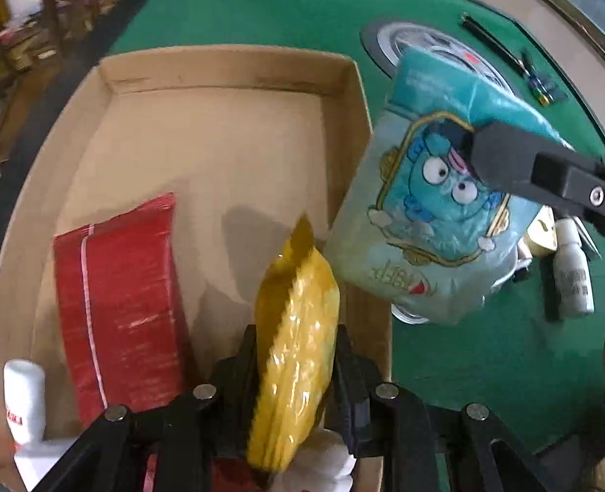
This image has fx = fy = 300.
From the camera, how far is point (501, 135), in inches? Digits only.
2.4
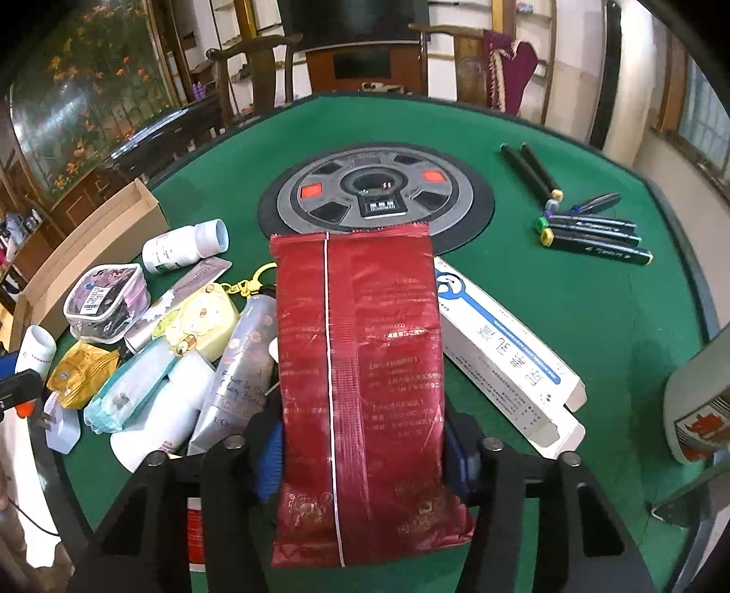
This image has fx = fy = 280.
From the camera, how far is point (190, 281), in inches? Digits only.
7.5
